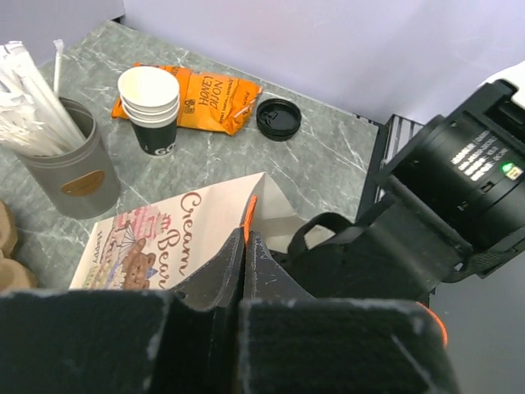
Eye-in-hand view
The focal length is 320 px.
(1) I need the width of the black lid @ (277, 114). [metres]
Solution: Around 0.090 metres, I'd say.
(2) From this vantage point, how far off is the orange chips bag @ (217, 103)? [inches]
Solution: About 25.5 inches.
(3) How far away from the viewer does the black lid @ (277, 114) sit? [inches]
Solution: It's roughly 26.1 inches from the lens.
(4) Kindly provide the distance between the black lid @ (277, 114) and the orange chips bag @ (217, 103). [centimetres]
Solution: Approximately 12.4 centimetres.
